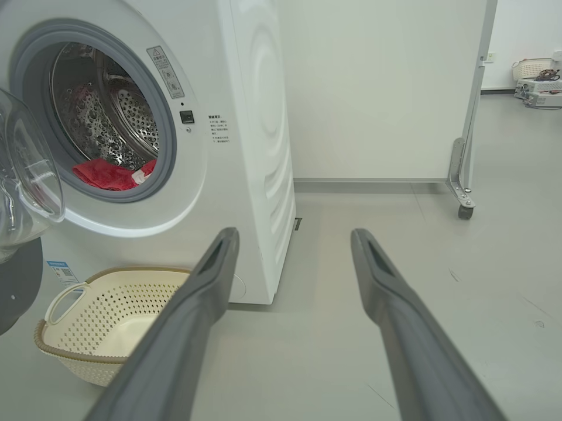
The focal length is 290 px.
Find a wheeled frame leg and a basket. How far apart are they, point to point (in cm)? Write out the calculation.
Wheeled frame leg: at (459, 190), depth ≈ 100.7 cm
Basket: at (527, 68), depth ≈ 215.4 cm
Difference in the image plane ≈ 170.6 cm
Depth difference = 215.4 - 100.7 = 114.7 cm
Straight-line distance = √(difference in the image plane² + depth difference²) = √(170.6² + 114.7²) = 205.6 cm
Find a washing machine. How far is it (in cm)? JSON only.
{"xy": [144, 78], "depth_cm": 44.8}
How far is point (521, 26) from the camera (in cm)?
206.4
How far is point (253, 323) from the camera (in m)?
0.677
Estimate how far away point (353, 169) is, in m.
1.079
